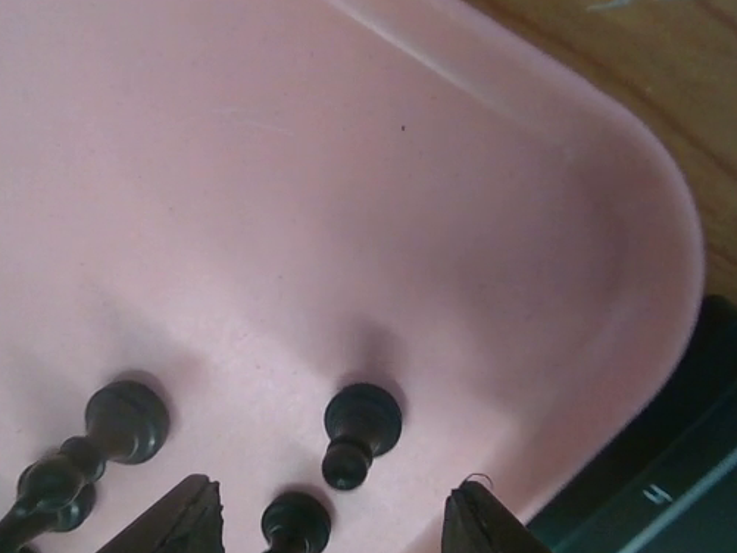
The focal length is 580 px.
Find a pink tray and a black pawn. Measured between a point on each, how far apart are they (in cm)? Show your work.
Pink tray: pixel (264, 183), depth ≈ 11.1 cm
Black pawn: pixel (362, 416), depth ≈ 11.4 cm
Offset across the image ≈ 4.9 cm
Depth offset = 11.4 - 11.1 = 0.3 cm
Distance = sqrt(offset across the image^2 + depth offset^2) = sqrt(4.9^2 + 0.3^2) = 4.9 cm
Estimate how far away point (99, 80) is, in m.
0.113
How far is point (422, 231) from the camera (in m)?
0.106
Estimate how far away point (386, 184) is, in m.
0.105
